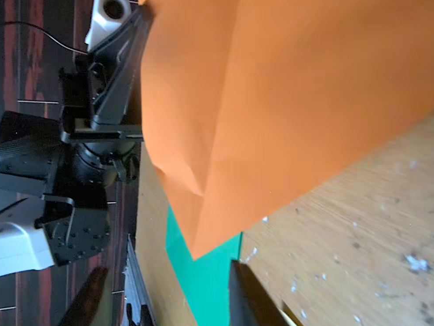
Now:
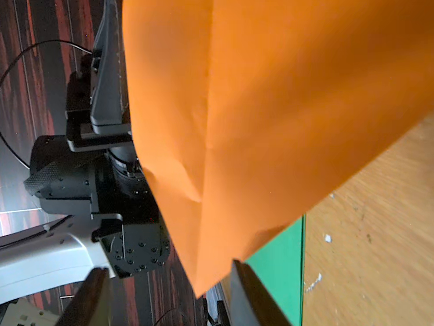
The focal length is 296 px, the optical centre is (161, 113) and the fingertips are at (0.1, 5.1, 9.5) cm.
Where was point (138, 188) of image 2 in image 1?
[94, 178]
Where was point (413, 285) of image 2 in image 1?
[323, 235]
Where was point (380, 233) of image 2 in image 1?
[305, 206]
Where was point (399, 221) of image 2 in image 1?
[318, 195]
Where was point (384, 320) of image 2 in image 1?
[303, 267]
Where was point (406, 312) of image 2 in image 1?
[318, 256]
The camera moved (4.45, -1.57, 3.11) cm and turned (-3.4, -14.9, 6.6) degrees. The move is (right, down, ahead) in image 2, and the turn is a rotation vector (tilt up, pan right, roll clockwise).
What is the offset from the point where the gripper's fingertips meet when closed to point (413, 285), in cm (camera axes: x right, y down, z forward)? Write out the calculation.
Same point in image 1: (323, 235)
Lens distortion: small
Corrected for the turn = (323, 235) rotated by (3.4, 14.9, -6.6) degrees = (453, 211)
Disparity in y = 211 − 285 = -74 px
Pixels from centre = 211 − 113 = 98 px
Depth = (focal length × move down − pixels from centre × move ahead) ÷ disparity = (296 × (-1.57) − 98 × 3.11) ÷ (-74) = (-464.72 − 304.78) ÷ (-74) = -769.5 ÷ (-74) = 10.4 cm
Right of the camera ≈ 8.9 cm
Down from the camera ≈ 5.7 cm
From the fingertips = (right, down, depth) − fingertips = (8.9, 5.7, 10.4) − (0.1, 5.1, 9.5) = (8.8, 0.6, 0.9) cm
Would the fingertips close on that exact spot? no
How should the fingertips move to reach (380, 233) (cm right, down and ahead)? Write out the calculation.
Same point in image 1: (305, 206)
Lens distortion: small
Corrected for the turn = (305, 206) rotated by (3.4, 14.9, -6.6) degrees = (424, 178)
Disparity in y = 178 − 233 = -55 px
Pixels from centre = 178 − 113 = 65 px
Depth = (focal length × move down − pixels from centre × move ahead) ÷ disparity = (296 × (-1.57) − 65 × 3.11) ÷ (-55) = (-464.72 − 202.15) ÷ (-55) = -666.87 ÷ (-55) = 12.1 cm
Right of the camera ≈ 9.0 cm
Down from the camera ≈ 4.6 cm
From the fingertips = (right, down, depth) − fingertips = (9.0, 4.6, 12.1) − (0.1, 5.1, 9.5) = (8.9, -0.5, 2.6) cm
Would the fingertips close on that exact spot? no
